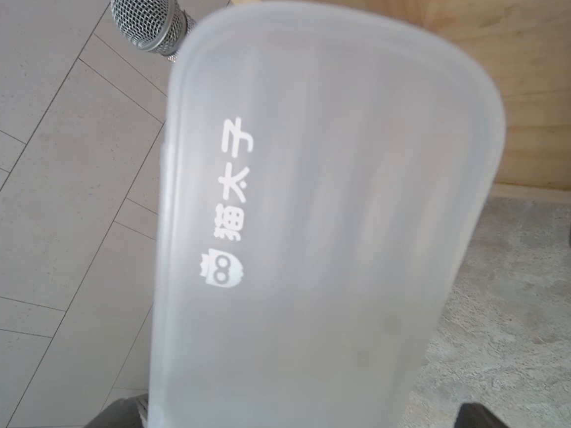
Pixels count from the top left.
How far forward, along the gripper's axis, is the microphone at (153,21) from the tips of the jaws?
9.1 inches
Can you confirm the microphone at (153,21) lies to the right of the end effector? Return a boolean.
False
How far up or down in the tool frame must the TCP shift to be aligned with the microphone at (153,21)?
Up: 4.1 inches
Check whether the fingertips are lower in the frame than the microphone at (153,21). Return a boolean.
True
